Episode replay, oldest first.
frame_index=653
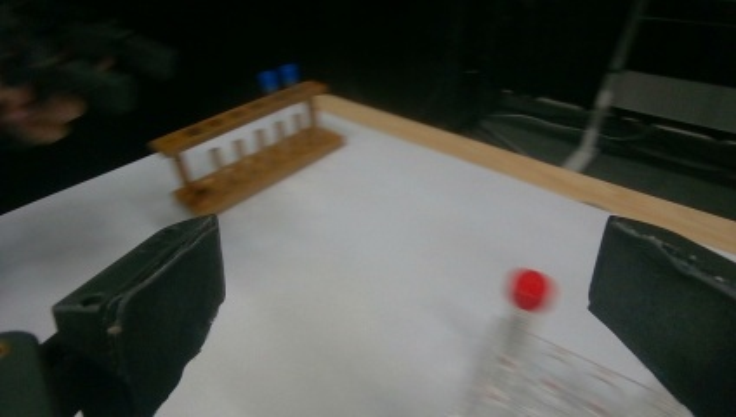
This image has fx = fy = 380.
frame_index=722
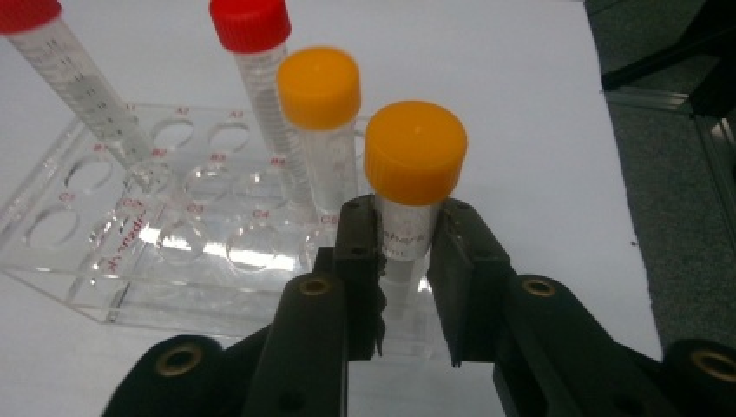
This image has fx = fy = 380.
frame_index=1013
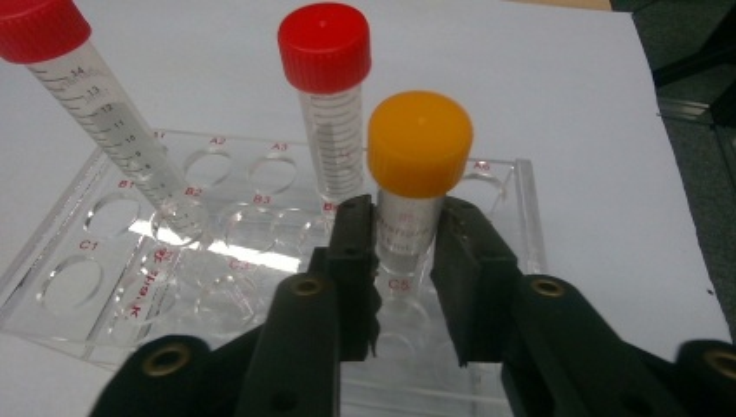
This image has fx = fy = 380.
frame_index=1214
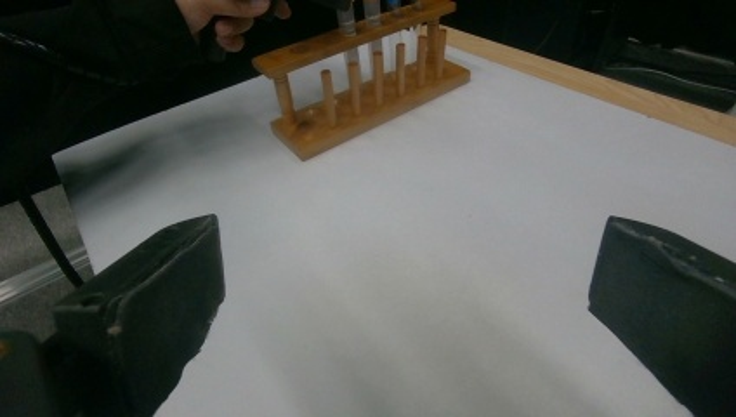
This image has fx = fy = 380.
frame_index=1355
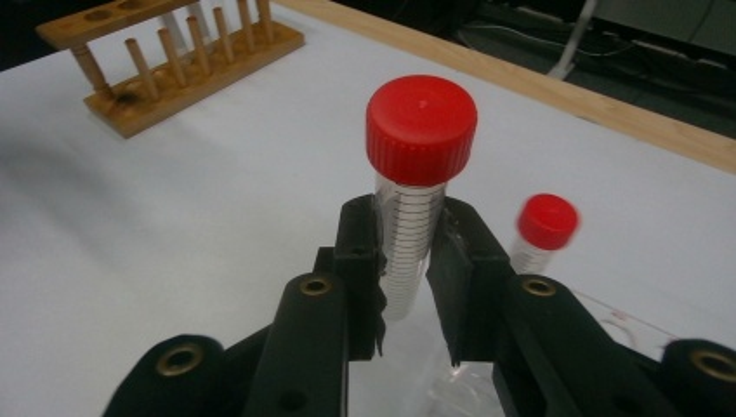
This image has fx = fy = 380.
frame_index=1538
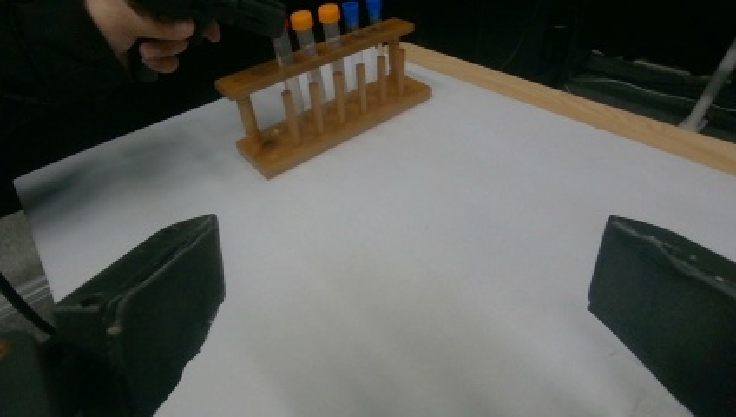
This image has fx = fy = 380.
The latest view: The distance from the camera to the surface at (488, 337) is 0.243 m.
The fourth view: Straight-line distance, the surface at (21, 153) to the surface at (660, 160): 0.547 m.
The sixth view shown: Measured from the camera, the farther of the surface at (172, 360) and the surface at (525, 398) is the surface at (525, 398).
